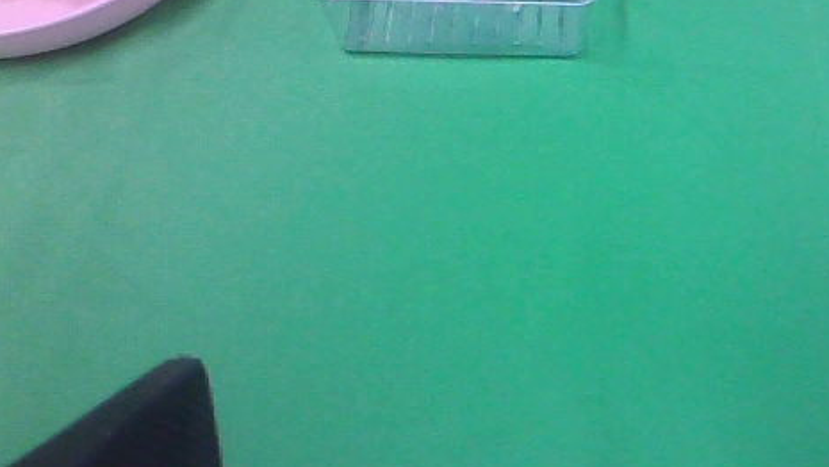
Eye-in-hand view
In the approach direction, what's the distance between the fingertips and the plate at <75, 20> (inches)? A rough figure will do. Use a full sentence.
Along the gripper's pointing direction, the plate at <75, 20> lies ahead of the fingertips by 12 in.
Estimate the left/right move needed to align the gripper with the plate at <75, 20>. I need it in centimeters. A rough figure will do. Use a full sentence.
The lateral move that lines the hand up with the plate at <75, 20> is 21 cm left.
